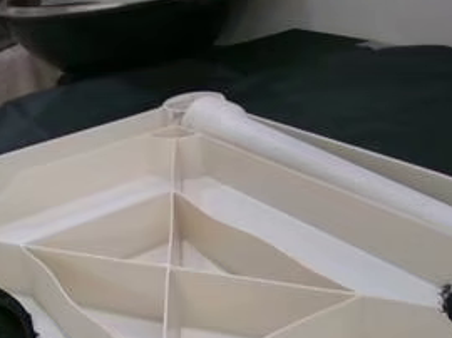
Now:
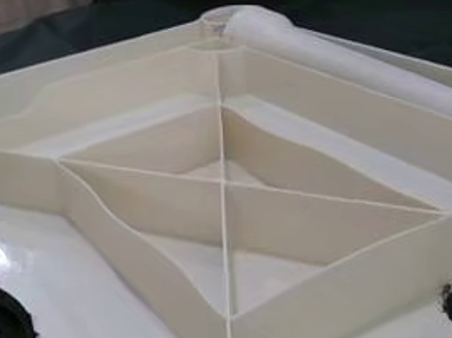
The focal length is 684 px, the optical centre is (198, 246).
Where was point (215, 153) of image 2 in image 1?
[164, 236]
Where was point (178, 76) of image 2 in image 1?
[133, 160]
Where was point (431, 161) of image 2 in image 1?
[351, 237]
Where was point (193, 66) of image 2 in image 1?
[147, 151]
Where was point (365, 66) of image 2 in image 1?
[295, 152]
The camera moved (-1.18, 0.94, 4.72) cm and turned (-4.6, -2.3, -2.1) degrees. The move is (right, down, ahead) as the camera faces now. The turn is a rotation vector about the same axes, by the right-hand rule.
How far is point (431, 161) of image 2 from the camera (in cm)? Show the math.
Same point in image 1: (351, 237)
Lens distortion: small
With the camera's turn undone = (351, 237) rotated by (4.6, 2.3, 2.1) degrees = (382, 188)
Disparity in x = 382 - 431 = -49 px
Pixels from centre = 382 - 198 = 184 px
Depth = (focal length * move right - pixels from centre * move ahead) / disparity = (684 * (-1.18) - 184 * 4.72) / (-49) = (-807.12 - 868.48) / (-49) = -1675.6 / (-49) = 34.2 cm
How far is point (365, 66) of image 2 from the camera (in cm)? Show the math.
Same point in image 1: (295, 152)
Lens distortion: small
With the camera's turn undone = (295, 152) rotated by (4.6, 2.3, 2.1) degrees = (329, 99)
Disparity in x = 329 - 365 = -36 px
Pixels from centre = 329 - 198 = 131 px
Depth = (focal length * move right - pixels from centre * move ahead) / disparity = (684 * (-1.18) - 131 * 4.72) / (-36) = (-807.12 - 618.32) / (-36) = -1425.44 / (-36) = 39.6 cm
